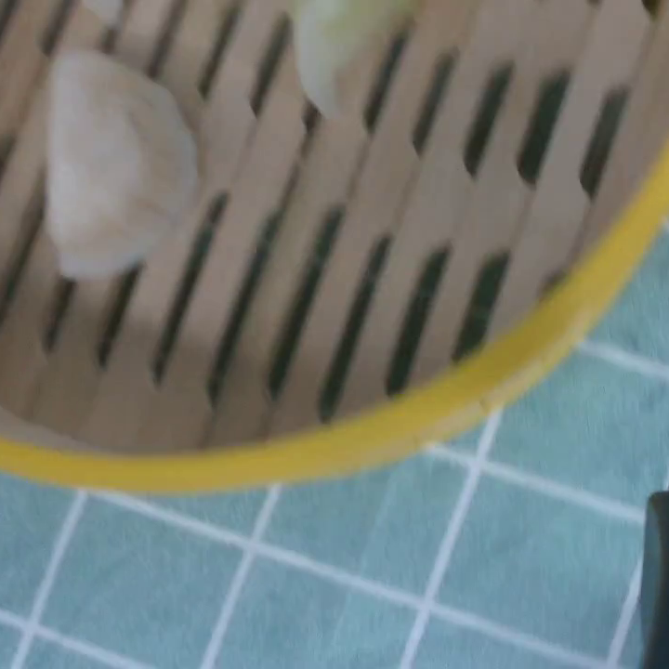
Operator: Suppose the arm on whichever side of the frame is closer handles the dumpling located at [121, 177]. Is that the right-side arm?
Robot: no
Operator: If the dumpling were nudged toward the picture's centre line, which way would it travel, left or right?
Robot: right
